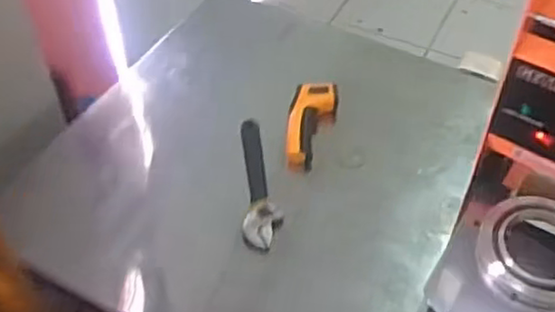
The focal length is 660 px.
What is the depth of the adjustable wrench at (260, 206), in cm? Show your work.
Edges: (255, 120), (258, 251)
Physical size parallel to the image plane ≈ 19.6 cm
Apparent size = sqrt((258 - 255)^2 + (251 - 120)^2) = 131 px
Distance = focal length * physical size / apparent size = 660 * 19.6 / 131 = 98.7 cm
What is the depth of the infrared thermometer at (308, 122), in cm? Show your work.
Edges: (321, 82), (299, 171)
Physical size parallel to the image plane ≈ 14.6 cm
Apparent size = sqrt((321 - 299)^2 + (171 - 82)^2) = 92 px
Distance = focal length * physical size / apparent size = 660 * 14.6 / 92 = 104.7 cm
